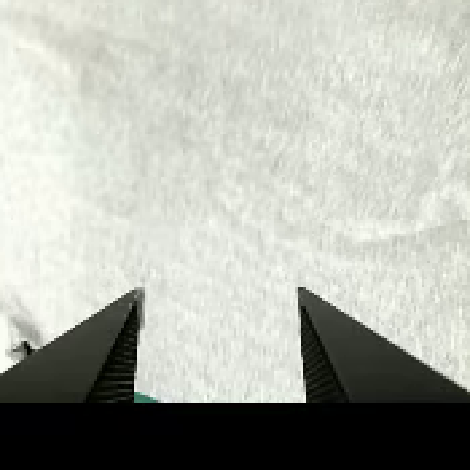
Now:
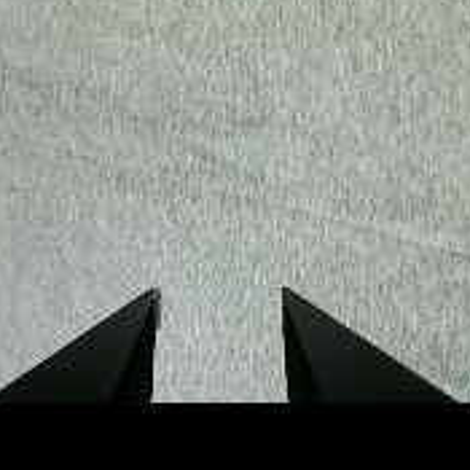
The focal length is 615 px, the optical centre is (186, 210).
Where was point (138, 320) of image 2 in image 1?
on the gripper
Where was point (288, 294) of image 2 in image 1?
on the gripper
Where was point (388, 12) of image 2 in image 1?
out of view
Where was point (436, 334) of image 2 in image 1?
out of view
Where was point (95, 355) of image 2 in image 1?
on the gripper
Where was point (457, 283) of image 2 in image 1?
out of view
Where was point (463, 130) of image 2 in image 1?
out of view
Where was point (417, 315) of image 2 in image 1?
out of view
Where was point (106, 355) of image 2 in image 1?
on the gripper
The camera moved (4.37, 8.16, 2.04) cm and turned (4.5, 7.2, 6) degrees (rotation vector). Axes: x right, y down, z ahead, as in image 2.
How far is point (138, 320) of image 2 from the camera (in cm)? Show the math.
In image 1: it moves with the camera, so can't triangulate
Depth ≈ 14.3 cm
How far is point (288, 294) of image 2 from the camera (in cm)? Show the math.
In image 1: it moves with the camera, so can't triangulate
Depth ≈ 16.0 cm
